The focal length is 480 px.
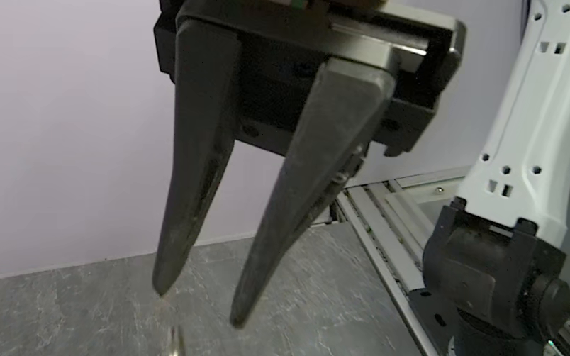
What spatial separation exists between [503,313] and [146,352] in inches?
13.02

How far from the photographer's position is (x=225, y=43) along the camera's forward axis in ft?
0.481

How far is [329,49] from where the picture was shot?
0.489 feet

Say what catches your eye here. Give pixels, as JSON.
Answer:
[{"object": "split ring", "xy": [176, 351]}]

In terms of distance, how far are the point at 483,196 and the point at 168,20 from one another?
311 mm

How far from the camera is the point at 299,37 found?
5.89 inches

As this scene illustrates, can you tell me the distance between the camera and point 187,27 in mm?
147

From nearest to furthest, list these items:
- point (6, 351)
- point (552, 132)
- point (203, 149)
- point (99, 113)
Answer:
point (203, 149) < point (552, 132) < point (6, 351) < point (99, 113)

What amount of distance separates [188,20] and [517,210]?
0.314m

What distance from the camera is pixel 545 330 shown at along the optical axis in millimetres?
403

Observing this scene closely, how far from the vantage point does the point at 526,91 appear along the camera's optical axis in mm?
404

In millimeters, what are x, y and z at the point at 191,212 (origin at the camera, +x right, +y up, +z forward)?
(-30, -10, 147)

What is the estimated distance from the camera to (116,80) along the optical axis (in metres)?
0.610

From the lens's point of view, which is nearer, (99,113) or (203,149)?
(203,149)

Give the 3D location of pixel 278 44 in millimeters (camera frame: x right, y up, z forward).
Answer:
(-3, 39, 150)

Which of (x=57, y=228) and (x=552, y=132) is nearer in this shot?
(x=552, y=132)

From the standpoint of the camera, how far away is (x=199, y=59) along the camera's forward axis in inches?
5.77

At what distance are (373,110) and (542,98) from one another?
0.971ft
